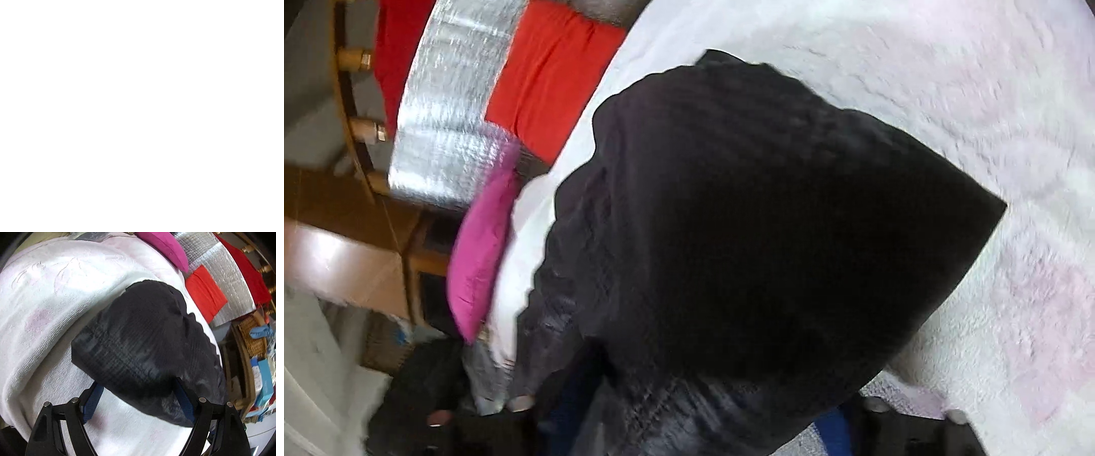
Which is the more faraway one, point <216, 337> or point <206, 299>?
=> Point <216, 337>.
what is distance of point <143, 371> to the camera
A rough figure will do.
=> Approximately 9 centimetres.
Estimate how far from the lens the red cushion located at <205, 290> is. A rough figure will do.
=> Approximately 60 centimetres.
Please determine how far apart the red cushion located at <205, 290> and point <112, 284> are. A rough figure will do.
=> Approximately 79 centimetres.
What distance separates point <99, 263> from the camera? A rough figure will do.
=> Approximately 17 centimetres.
Which has the lower depth value, point <112, 284> or point <103, 361>?
=> Point <103, 361>.
How far is point <103, 361> away from point <143, 371>? A rough figure will do.
=> Approximately 3 centimetres.
depth of point <150, 402>
A rough figure will do.
=> Approximately 9 centimetres.
